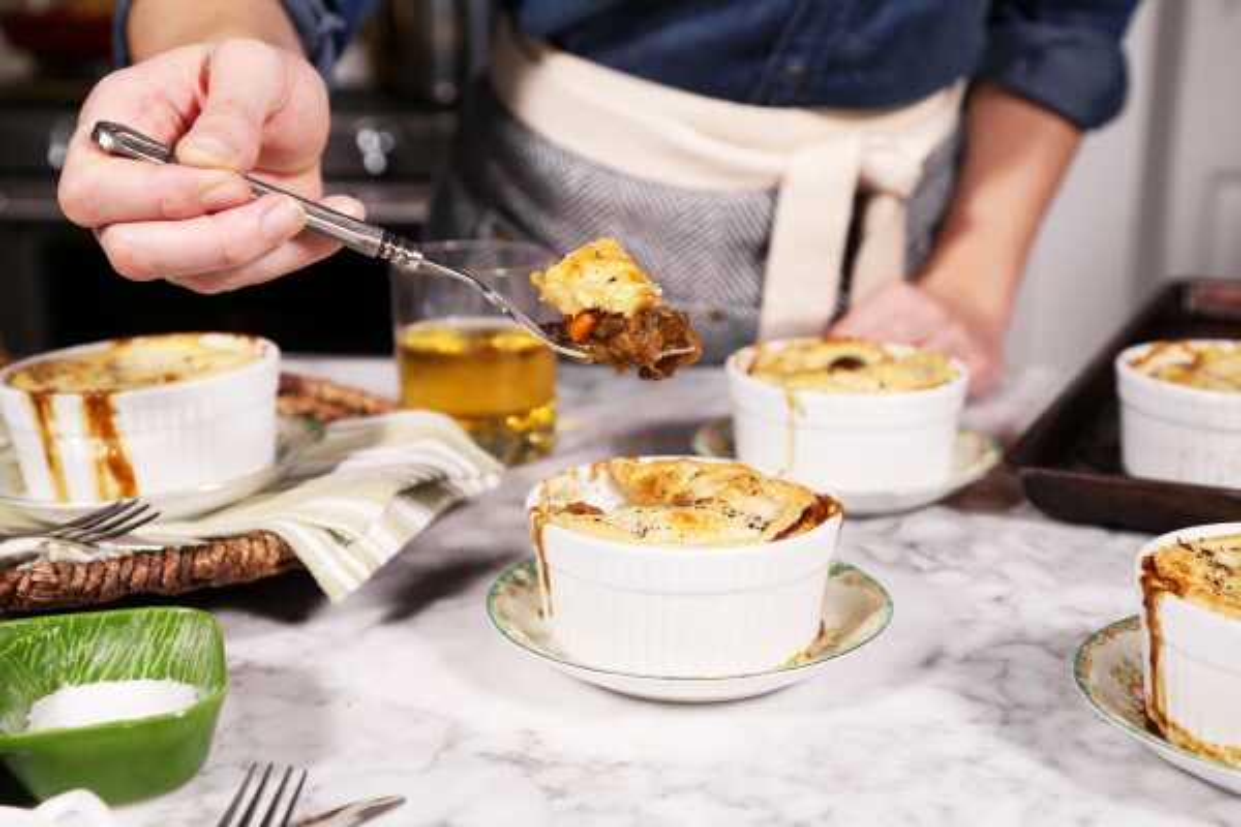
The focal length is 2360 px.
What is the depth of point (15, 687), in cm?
75.9
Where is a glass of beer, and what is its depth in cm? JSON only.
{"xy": [478, 348], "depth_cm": 107.4}
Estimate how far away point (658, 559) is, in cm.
78.5
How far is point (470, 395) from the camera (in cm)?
107.0
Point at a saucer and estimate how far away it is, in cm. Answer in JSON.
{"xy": [838, 639], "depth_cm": 82.1}
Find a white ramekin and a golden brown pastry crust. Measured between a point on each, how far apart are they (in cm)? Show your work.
White ramekin: at (685, 600), depth ≈ 78.8 cm
Golden brown pastry crust: at (687, 505), depth ≈ 83.3 cm
Gap across the image ≈ 3.0 cm
Depth gap = 83.3 - 78.8 = 4.5 cm
Distance = sqrt(gap across the image^2 + depth gap^2) = sqrt(3.0^2 + 4.5^2) = 5.4 cm
